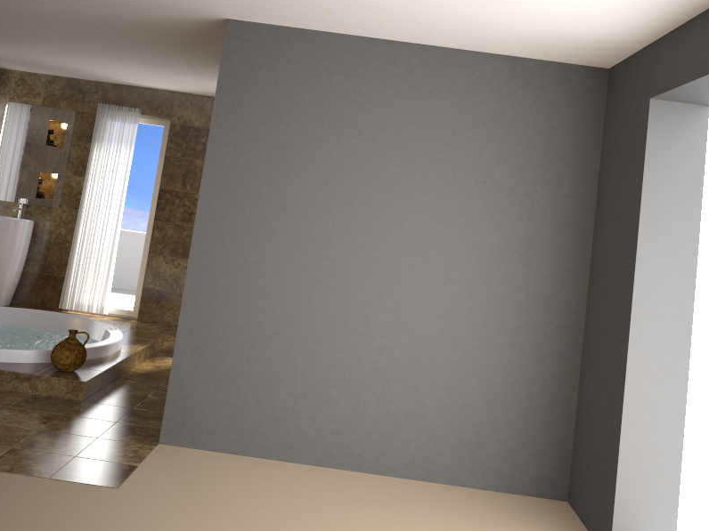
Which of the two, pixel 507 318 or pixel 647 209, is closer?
pixel 647 209

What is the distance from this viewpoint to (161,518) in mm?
3674

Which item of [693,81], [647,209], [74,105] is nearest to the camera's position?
[693,81]

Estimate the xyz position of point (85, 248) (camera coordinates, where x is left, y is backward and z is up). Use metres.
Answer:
(2.87, -8.39, 0.19)

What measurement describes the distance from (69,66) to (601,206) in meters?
5.47

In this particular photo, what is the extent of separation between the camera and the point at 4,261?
8.06 meters

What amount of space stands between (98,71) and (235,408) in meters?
4.43

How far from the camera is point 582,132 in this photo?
177 inches

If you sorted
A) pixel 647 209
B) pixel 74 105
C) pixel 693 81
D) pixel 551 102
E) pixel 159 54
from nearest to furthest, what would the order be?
pixel 693 81 → pixel 647 209 → pixel 551 102 → pixel 159 54 → pixel 74 105

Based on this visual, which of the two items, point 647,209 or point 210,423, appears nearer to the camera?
point 647,209

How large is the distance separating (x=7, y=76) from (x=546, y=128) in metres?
6.41

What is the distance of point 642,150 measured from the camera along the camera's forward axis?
150 inches

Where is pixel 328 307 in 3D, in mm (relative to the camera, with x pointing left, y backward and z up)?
(152, -4597, -233)

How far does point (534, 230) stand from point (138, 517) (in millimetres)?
2539

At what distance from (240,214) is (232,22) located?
3.82 ft

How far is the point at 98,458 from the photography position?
14.1 feet

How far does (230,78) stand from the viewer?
4.52 meters

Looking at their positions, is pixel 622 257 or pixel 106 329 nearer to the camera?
pixel 622 257

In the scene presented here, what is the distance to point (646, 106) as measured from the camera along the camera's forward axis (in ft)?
12.5

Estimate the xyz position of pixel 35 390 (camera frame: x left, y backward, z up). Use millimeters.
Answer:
(2073, -5280, -786)

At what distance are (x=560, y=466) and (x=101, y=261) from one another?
5.55m

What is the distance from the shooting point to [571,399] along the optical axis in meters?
4.61

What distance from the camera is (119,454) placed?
4393 mm
